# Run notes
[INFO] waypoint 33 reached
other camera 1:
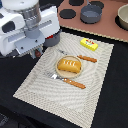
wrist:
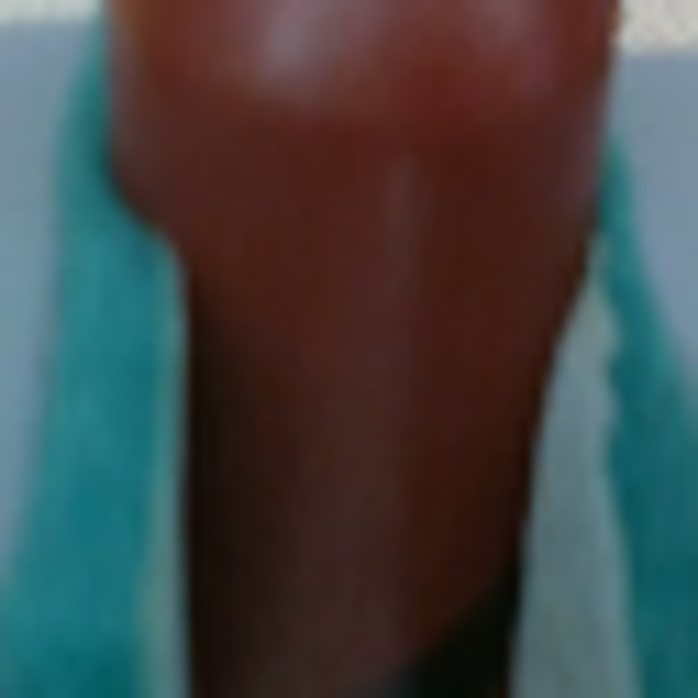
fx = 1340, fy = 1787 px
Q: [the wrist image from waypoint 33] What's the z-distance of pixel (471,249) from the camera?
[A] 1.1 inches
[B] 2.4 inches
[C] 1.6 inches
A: B
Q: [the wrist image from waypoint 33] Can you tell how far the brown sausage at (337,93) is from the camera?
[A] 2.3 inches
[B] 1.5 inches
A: A
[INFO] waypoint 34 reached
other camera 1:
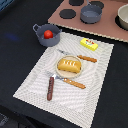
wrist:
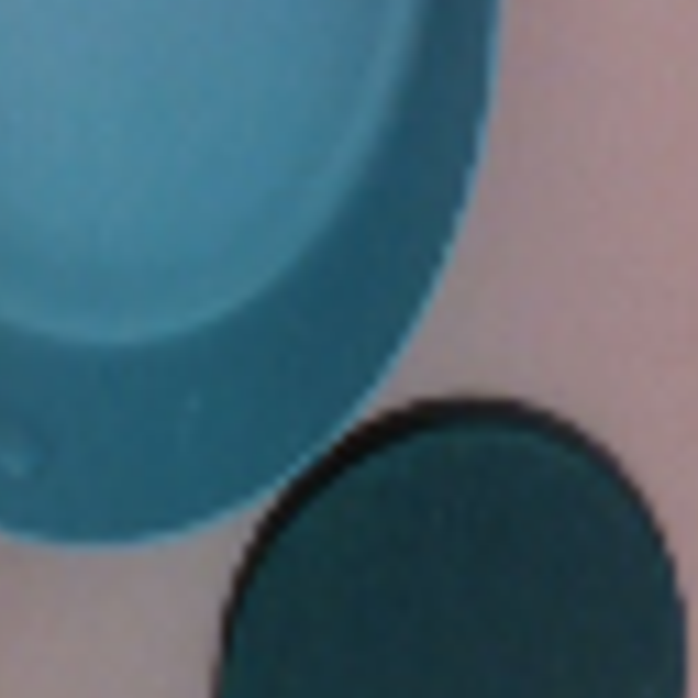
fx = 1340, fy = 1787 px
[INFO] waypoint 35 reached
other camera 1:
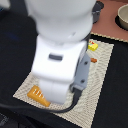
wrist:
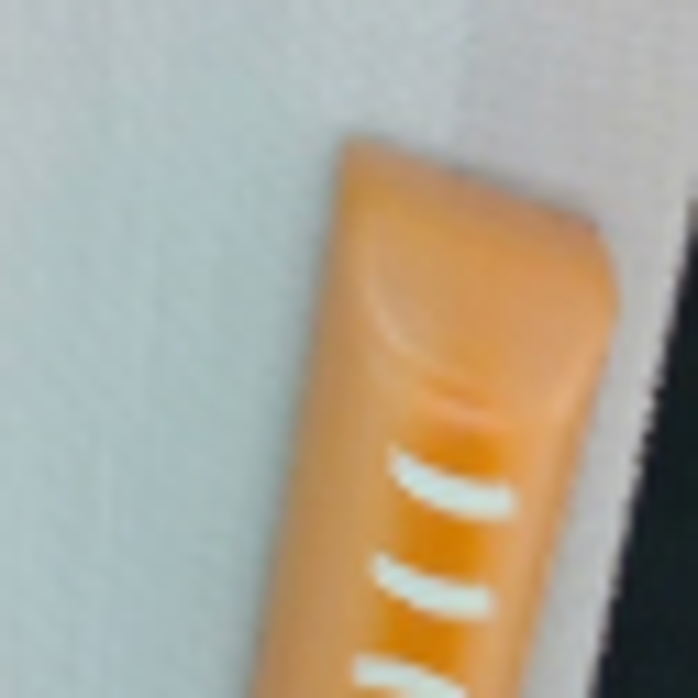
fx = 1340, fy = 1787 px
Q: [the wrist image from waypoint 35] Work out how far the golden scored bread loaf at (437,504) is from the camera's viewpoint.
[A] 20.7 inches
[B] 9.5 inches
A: B
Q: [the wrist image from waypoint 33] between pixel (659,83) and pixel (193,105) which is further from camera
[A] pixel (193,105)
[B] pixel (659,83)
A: B
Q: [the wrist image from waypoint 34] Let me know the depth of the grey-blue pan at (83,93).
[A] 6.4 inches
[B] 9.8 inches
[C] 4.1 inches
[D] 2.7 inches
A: B
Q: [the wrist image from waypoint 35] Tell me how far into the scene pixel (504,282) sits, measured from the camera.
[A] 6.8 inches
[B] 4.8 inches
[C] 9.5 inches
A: C
